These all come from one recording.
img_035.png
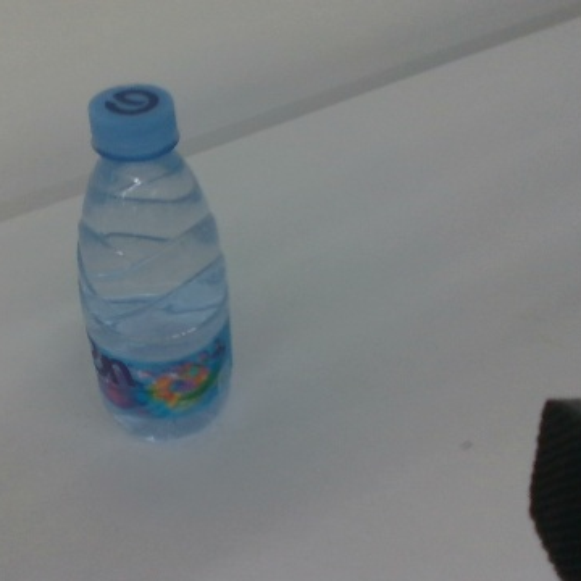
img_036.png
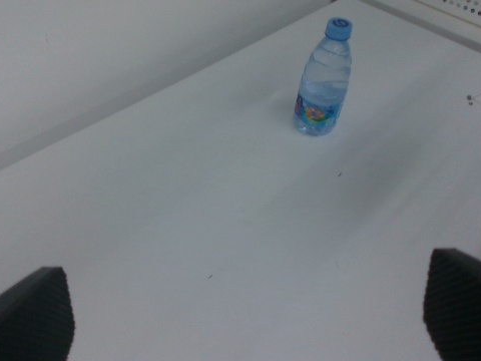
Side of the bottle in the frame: right.
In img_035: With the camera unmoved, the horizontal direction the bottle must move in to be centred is right.
